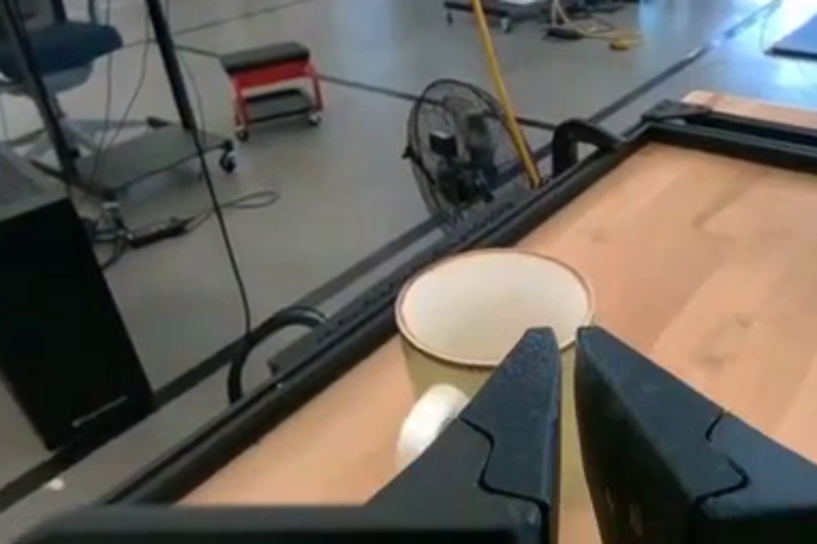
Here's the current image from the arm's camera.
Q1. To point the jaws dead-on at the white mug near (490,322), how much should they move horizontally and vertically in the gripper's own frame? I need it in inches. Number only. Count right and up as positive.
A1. (-0.5, -4.2)

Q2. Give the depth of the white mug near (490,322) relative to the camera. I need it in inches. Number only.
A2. 13.6

